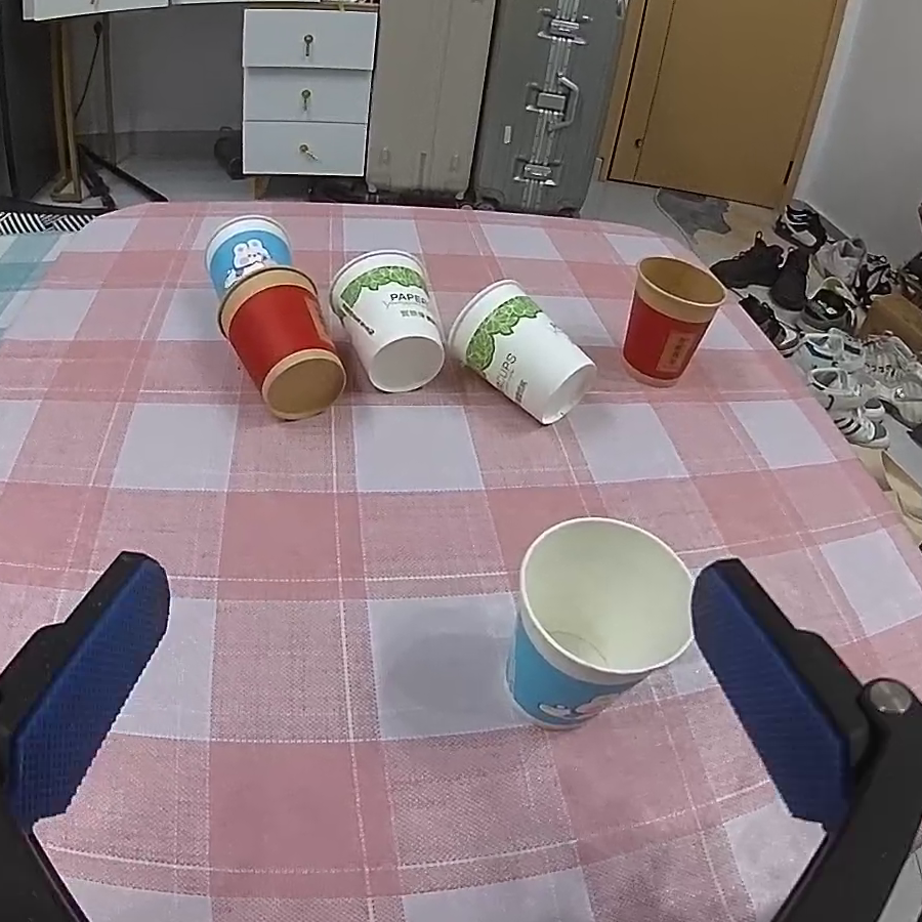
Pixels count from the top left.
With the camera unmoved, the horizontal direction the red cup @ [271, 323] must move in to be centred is right.
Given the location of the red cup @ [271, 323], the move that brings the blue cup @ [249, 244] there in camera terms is 1.6 inches right, 3.0 inches down and 2.8 inches back.
